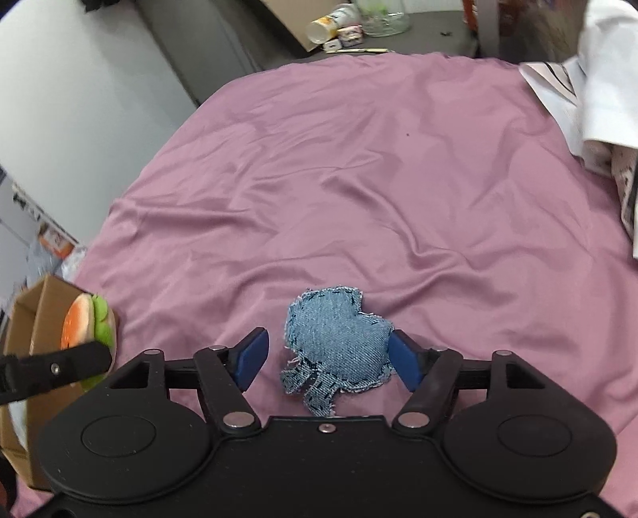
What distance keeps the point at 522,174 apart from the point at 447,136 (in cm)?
8.0

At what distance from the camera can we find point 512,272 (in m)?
0.145

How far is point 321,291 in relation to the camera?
5.87 inches

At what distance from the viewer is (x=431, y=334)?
14.6 cm

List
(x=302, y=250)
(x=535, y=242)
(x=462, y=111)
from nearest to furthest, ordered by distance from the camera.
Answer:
(x=535, y=242) < (x=302, y=250) < (x=462, y=111)

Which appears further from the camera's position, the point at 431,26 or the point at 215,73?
the point at 215,73

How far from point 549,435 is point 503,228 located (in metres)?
0.149

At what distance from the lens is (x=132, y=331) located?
234 mm

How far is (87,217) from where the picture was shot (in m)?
0.999

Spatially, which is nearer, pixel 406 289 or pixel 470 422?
pixel 470 422

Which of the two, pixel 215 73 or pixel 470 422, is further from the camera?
pixel 215 73

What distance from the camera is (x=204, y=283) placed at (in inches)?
8.94

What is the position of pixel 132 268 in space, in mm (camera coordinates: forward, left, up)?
(281, 216, -7)

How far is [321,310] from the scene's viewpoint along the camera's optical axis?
0.471ft

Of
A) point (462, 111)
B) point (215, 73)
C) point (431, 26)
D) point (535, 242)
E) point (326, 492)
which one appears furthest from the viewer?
point (215, 73)

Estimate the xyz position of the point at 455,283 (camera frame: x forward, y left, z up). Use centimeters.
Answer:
(15.4, -7.1, -1.2)

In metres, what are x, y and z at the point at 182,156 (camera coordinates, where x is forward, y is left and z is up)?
(0.362, 0.201, 0.148)

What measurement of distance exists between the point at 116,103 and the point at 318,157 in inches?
51.27

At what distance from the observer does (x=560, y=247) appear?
0.141 metres

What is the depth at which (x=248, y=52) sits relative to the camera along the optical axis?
0.509m

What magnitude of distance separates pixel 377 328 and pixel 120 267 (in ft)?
1.026

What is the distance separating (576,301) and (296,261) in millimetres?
184

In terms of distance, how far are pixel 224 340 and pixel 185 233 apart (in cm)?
13.4
